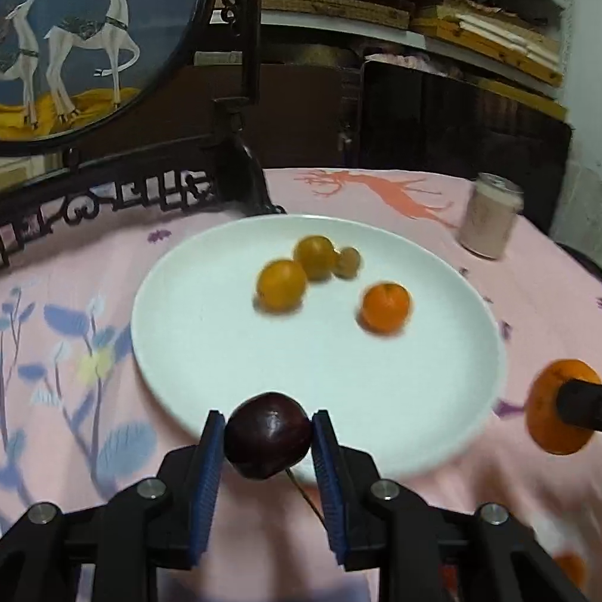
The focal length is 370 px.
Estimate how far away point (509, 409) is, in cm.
21.6
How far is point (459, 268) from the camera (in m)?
0.343
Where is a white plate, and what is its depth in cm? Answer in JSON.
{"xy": [218, 360], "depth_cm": 23.5}
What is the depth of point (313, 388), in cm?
22.2
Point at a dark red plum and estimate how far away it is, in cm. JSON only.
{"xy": [267, 435], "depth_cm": 11.0}
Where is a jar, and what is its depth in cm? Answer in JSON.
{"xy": [489, 216], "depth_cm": 33.9}
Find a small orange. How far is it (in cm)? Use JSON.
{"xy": [386, 306], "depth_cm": 24.5}
